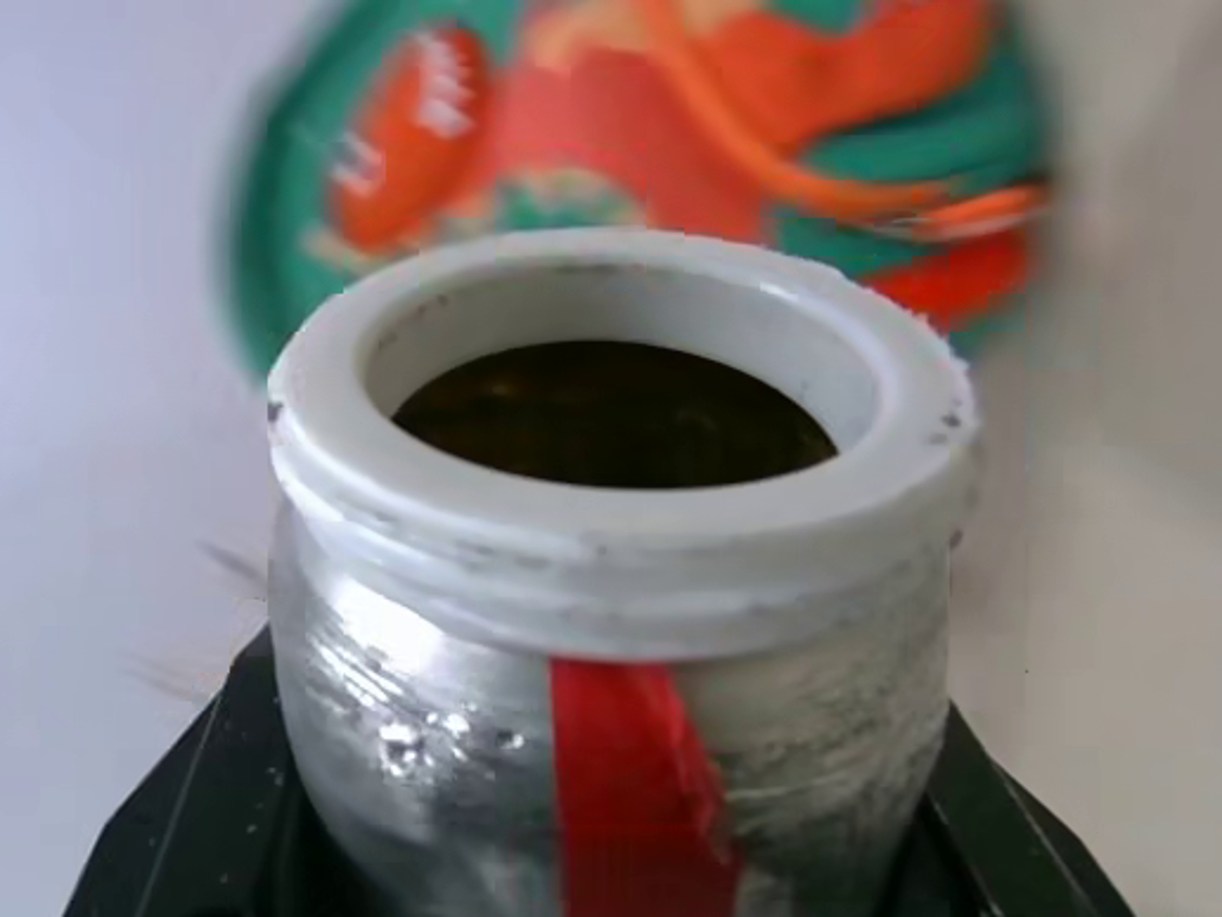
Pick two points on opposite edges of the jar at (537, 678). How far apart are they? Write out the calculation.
Actual size ≈ 4.5 cm
Opposite edges: (280, 678), (943, 678)
Apparent size = 943 - 280 = 663 px
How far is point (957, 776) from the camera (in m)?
0.067
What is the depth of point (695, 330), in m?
0.068
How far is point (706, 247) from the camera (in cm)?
6.8
